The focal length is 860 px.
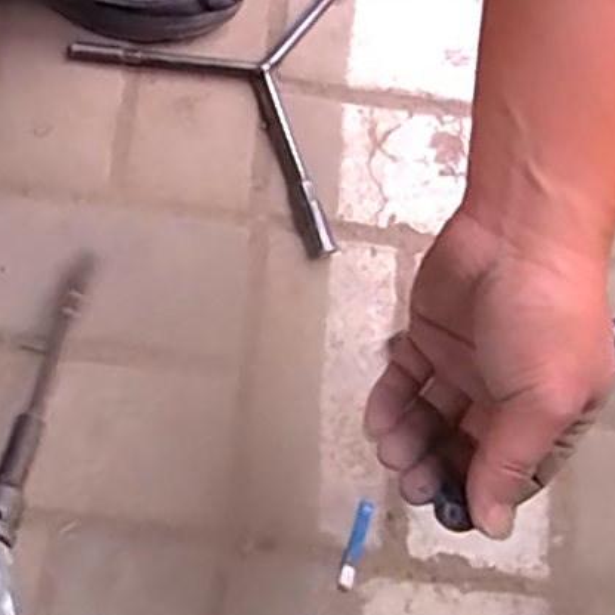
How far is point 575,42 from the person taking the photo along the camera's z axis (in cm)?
29.4

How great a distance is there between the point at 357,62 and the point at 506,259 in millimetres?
301

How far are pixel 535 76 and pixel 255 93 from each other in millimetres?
303

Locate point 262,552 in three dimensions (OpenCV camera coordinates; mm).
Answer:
(-29, 141, 539)

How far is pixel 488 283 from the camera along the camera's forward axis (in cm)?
33.9

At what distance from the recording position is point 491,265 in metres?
0.339

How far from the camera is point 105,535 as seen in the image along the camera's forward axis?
1.727 ft

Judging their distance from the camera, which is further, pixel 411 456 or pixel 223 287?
pixel 223 287

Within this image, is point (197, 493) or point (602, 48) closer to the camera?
point (602, 48)

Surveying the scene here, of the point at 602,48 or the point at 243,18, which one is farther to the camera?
the point at 243,18

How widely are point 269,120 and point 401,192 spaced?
0.328 feet

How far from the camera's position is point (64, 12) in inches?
21.89

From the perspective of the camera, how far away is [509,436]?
1.116 ft

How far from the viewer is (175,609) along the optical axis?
52.5 cm

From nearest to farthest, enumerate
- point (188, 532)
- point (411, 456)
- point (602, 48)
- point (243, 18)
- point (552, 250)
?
point (602, 48) → point (552, 250) → point (411, 456) → point (188, 532) → point (243, 18)

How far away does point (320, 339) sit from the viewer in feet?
1.844

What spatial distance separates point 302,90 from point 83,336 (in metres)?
0.223

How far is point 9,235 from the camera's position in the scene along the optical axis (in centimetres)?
54.4

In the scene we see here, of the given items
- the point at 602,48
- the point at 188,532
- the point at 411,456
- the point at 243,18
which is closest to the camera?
the point at 602,48

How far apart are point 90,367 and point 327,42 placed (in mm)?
274

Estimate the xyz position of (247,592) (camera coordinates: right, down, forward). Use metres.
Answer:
(-0.037, 0.162, 0.533)

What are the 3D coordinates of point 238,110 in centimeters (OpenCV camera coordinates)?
(-4.7, -13.5, 57.9)

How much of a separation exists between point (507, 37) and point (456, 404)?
16.0cm
